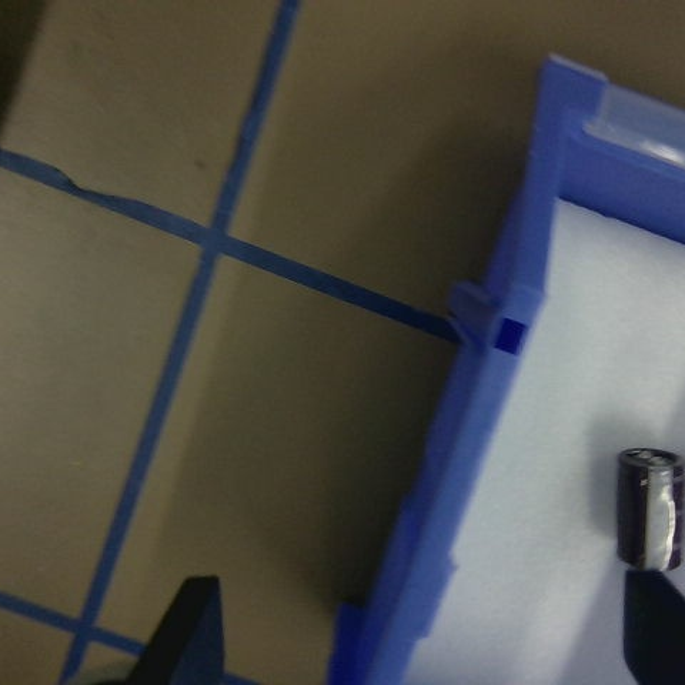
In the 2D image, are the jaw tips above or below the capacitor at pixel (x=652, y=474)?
Below.
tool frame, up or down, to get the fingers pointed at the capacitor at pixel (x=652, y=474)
Down.
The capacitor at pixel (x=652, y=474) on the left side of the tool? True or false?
False.
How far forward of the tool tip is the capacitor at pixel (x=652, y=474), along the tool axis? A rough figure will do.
17cm.
